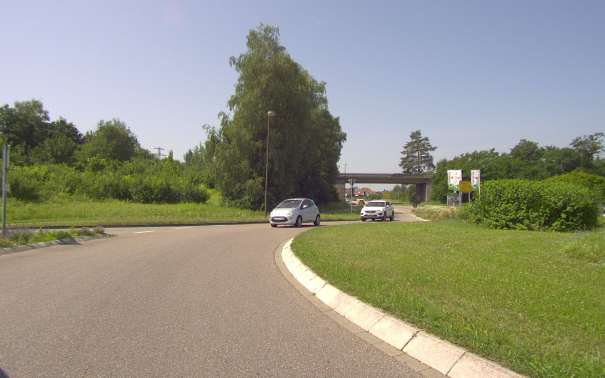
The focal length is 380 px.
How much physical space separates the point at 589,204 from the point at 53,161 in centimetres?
4294

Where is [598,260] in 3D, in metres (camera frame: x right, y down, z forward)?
(4.86, 1.14, 6.40)

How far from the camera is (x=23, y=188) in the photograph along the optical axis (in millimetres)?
28615

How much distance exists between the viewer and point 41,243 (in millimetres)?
11255

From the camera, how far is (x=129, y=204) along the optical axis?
33.6 metres

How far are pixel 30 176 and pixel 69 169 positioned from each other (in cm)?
407

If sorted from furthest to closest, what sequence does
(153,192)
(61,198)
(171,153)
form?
(171,153) > (153,192) > (61,198)

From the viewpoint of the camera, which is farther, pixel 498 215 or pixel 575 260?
pixel 498 215

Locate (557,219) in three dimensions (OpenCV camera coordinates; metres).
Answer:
(8.21, 0.94, 12.43)

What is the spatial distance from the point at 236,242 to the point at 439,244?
584 centimetres

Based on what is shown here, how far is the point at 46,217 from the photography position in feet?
80.8

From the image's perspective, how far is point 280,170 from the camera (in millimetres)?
37771

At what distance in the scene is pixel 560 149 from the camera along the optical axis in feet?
266

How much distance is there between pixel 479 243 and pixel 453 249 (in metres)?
1.20

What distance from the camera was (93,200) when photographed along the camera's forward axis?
32461 mm

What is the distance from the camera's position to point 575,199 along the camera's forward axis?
12.1m

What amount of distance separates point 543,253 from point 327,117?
1682 inches

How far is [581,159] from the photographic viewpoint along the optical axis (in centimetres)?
7968

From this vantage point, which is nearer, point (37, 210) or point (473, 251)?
point (473, 251)

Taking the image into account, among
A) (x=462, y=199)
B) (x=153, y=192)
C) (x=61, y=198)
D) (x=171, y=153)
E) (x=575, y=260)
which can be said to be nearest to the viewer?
(x=575, y=260)

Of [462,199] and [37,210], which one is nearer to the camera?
[37,210]

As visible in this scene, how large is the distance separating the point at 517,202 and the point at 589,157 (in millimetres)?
80651

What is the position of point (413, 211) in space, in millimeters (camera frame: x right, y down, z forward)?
(14333, 2802, 49225)
